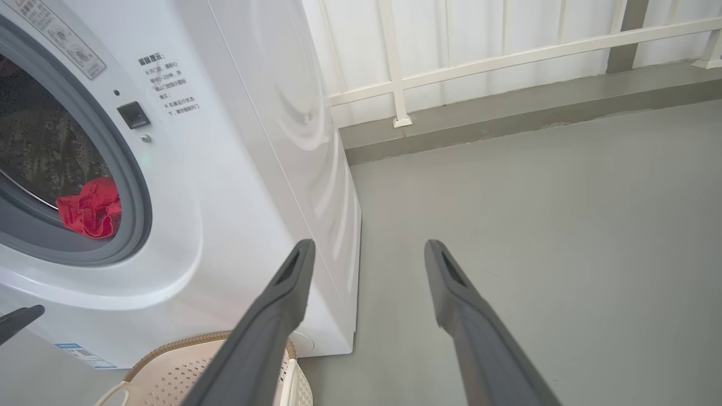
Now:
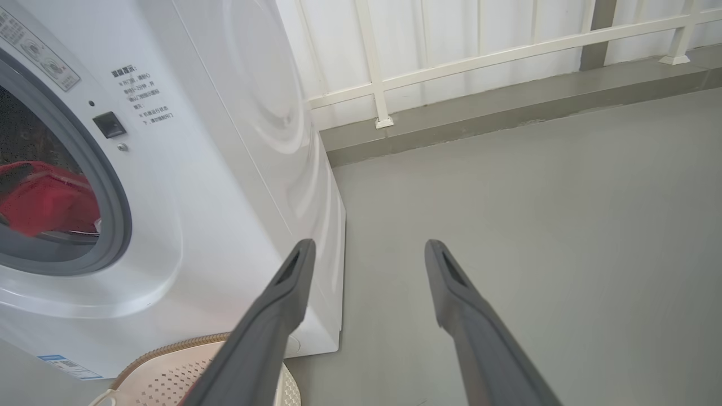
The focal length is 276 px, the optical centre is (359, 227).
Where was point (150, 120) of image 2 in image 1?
[175, 111]
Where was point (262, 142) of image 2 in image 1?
[285, 138]
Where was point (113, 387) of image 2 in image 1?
[127, 379]
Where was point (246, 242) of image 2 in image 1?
[266, 240]
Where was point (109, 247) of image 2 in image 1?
[128, 239]
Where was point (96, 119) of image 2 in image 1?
[120, 109]
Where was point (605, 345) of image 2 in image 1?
[633, 361]
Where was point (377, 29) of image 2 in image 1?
[399, 27]
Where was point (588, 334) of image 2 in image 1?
[615, 349]
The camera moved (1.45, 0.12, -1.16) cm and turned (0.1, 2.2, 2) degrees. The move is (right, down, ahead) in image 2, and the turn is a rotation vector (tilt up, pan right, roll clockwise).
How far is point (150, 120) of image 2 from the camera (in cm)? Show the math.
In image 1: (175, 111)
Lens distortion: small
Corrected for the turn = (175, 111) rotated by (-0.1, -2.2, -2) degrees = (155, 115)
Shift in x = 155 − 150 = 5 px, too small to triangulate
Estimated depth ≈ 23.1 cm
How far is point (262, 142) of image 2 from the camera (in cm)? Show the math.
In image 1: (285, 138)
Lens distortion: small
Corrected for the turn = (285, 138) rotated by (-0.1, -2.2, -2) degrees = (270, 140)
Shift in x = 270 − 262 = 8 px, too small to triangulate
Estimated depth ≈ 34.8 cm
